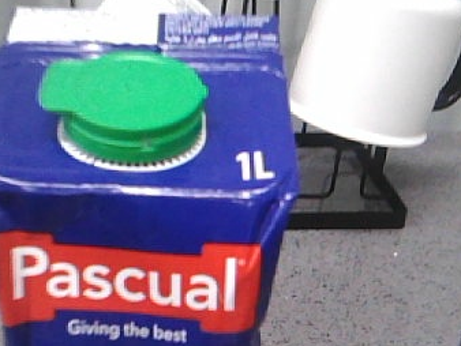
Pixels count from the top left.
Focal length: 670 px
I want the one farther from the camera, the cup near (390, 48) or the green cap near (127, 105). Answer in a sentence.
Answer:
Between the cup near (390, 48) and the green cap near (127, 105), the more distant from the lens is the cup.
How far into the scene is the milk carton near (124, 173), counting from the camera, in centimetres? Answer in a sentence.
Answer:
Measured from the camera, the milk carton near (124, 173) is 14 cm away.
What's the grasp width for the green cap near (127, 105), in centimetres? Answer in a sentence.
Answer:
From the image, the width of the green cap near (127, 105) is estimated at 3 cm.
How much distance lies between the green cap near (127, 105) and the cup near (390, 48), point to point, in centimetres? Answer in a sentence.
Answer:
The estimated distance from the cup near (390, 48) to the green cap near (127, 105) is 27 cm.
